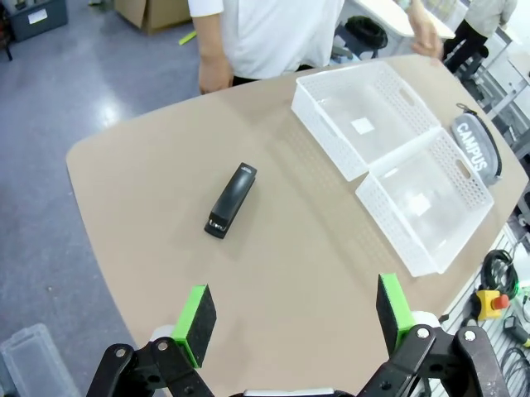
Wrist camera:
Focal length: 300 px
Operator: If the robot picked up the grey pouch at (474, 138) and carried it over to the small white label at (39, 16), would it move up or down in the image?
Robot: Up
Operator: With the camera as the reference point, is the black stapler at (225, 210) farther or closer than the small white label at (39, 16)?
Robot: Closer
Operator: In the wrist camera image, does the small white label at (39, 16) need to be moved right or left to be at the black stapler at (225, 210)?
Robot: Right
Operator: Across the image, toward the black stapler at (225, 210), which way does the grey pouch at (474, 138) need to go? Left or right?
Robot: Left
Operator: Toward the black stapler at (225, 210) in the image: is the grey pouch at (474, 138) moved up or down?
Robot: Down
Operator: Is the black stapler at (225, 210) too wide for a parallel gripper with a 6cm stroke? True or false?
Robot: False
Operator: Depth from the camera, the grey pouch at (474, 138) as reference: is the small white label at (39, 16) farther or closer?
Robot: Farther
